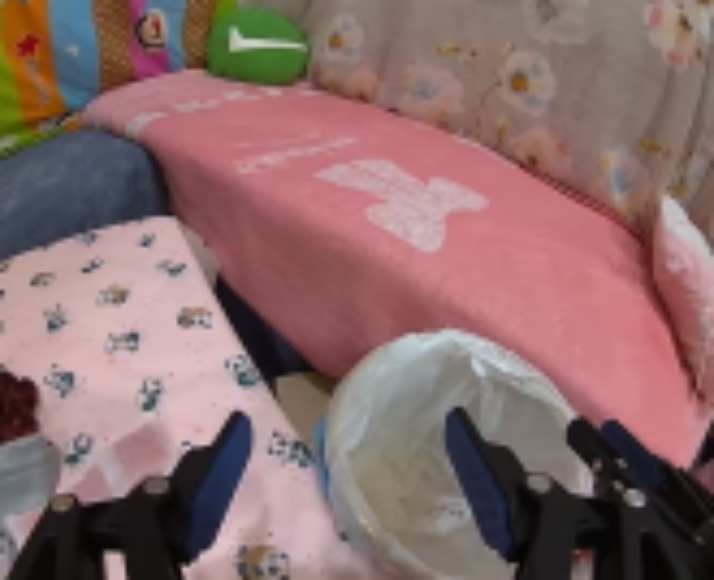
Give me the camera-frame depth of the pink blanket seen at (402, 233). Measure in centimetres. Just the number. 43.6
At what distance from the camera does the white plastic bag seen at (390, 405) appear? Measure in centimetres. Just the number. 39.0
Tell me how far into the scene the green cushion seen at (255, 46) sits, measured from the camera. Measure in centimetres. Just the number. 93.4
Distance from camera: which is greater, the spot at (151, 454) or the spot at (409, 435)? spot at (409, 435)
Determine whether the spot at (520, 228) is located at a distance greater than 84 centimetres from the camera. No.
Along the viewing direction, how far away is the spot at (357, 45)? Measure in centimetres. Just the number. 91.2
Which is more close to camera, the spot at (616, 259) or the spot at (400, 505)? spot at (400, 505)
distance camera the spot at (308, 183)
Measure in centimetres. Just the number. 47.4
